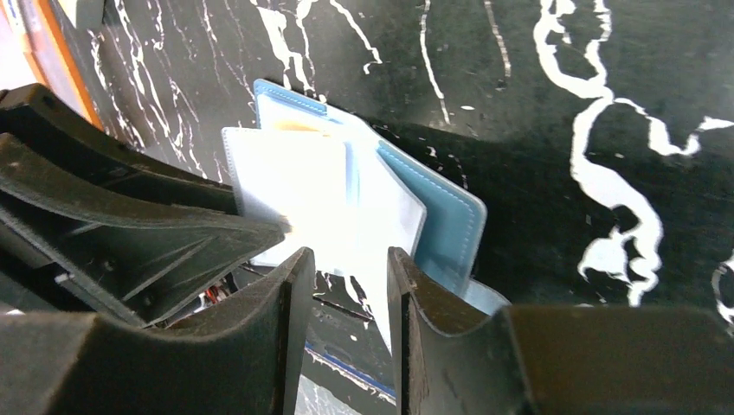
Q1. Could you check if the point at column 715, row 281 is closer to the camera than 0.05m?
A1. No

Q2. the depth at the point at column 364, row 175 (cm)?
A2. 17.9cm

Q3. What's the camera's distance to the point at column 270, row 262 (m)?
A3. 0.217m

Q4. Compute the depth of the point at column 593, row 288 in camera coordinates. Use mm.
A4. 138mm

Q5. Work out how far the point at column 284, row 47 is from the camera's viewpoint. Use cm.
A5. 19.1cm

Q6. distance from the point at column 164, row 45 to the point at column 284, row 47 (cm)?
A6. 14.2cm

